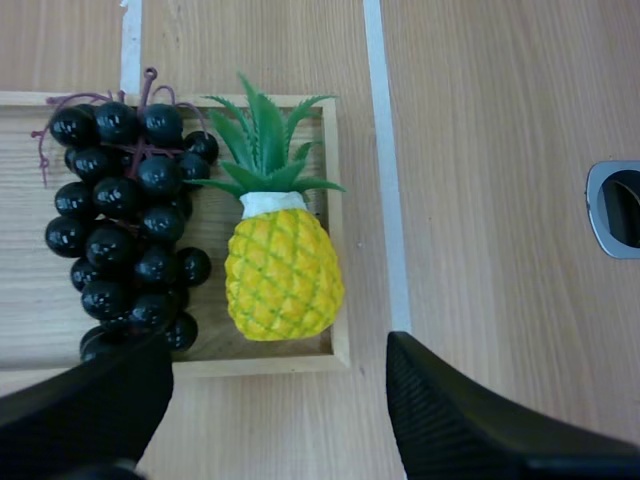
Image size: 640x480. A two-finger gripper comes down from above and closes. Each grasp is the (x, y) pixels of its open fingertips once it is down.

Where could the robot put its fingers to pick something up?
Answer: [[51, 260], [212, 220]]

